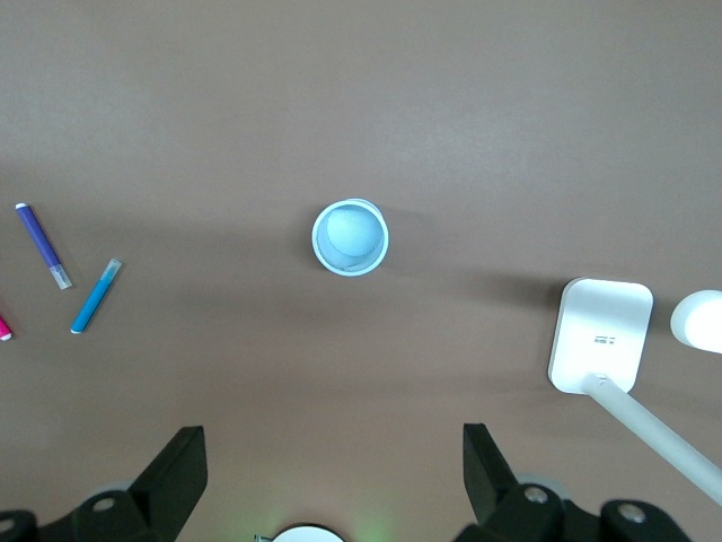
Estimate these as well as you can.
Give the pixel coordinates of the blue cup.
351,237

